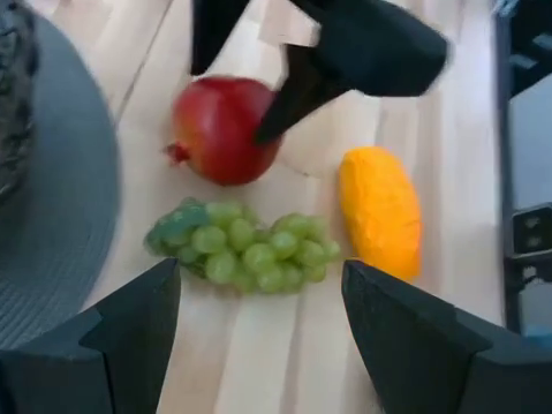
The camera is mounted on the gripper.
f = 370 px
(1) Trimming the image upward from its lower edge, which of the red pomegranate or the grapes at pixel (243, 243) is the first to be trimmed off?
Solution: the grapes
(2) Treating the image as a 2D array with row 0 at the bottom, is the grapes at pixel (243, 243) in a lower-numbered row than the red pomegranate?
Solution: yes
